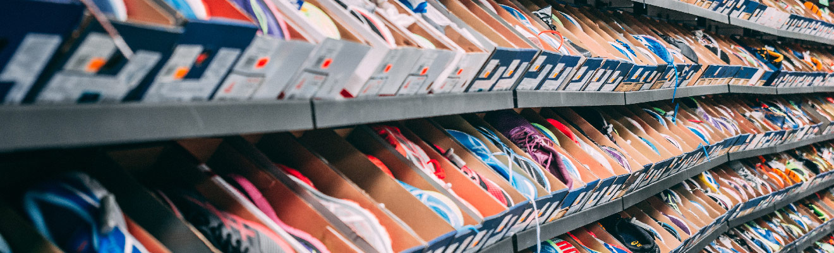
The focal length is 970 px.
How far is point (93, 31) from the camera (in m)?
1.17
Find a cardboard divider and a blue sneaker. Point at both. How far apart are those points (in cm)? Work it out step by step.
Cardboard divider: pixel (375, 183), depth ≈ 184.8 cm
Blue sneaker: pixel (438, 205), depth ≈ 187.1 cm
Difference across the image ≈ 12.7 cm
Depth difference = 187.1 - 184.8 = 2.3 cm
Total distance = √(difference across the image² + depth difference²) = √(12.7² + 2.3²) = 12.9 cm
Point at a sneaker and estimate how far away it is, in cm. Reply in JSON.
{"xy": [419, 159], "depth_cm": 203.6}
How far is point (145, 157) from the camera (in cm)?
176.5
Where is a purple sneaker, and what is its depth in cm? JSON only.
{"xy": [531, 142], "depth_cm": 245.6}
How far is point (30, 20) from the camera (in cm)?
112.7
